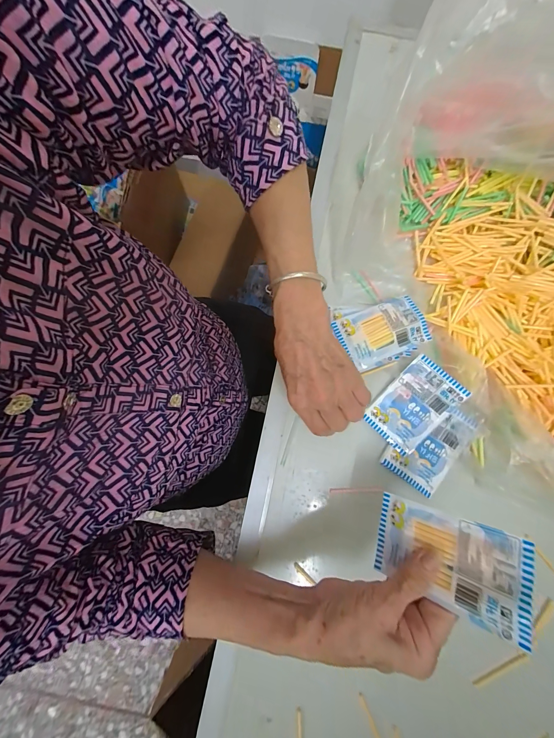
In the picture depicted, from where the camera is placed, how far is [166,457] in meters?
0.265

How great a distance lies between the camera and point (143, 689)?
822 millimetres

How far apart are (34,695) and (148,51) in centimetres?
147.4

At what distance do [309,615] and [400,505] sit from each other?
0.373 ft

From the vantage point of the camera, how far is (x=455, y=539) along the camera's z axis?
0.707ft

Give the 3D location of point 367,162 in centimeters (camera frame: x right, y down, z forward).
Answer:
(8.8, -19.9, 26.9)

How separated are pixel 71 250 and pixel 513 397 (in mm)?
428

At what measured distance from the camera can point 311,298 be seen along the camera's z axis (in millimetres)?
254

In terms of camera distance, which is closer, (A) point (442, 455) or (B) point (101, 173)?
(B) point (101, 173)

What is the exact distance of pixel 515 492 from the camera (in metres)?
0.298

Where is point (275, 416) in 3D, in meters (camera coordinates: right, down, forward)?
(-0.002, 0.058, 0.337)

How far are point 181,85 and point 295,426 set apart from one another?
1.016ft

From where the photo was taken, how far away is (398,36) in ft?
1.503

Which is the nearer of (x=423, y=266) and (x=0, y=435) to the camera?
(x=0, y=435)

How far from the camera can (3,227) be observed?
0.135m

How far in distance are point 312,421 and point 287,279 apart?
0.136 m

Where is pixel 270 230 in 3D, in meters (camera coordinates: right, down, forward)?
(-0.006, -0.126, 0.253)

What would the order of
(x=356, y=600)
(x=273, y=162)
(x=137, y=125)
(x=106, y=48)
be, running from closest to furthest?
(x=106, y=48), (x=137, y=125), (x=356, y=600), (x=273, y=162)

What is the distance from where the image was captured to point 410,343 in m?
0.335

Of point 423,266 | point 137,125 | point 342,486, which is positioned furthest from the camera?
point 423,266

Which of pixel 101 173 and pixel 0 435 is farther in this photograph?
pixel 101 173

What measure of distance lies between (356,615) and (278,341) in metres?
0.223

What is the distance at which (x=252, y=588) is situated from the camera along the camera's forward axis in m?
0.251
